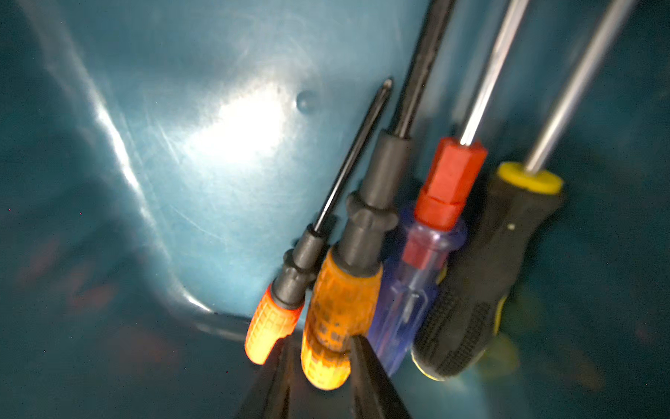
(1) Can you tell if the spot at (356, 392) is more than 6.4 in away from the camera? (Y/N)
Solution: N.
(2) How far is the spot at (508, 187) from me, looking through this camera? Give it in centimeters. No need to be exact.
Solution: 8 cm.
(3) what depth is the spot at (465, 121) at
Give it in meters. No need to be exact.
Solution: 0.08 m.
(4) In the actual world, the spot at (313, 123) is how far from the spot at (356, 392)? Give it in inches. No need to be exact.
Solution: 3 in.
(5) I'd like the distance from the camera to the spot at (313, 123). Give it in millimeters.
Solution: 90 mm.
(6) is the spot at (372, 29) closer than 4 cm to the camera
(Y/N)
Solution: N.
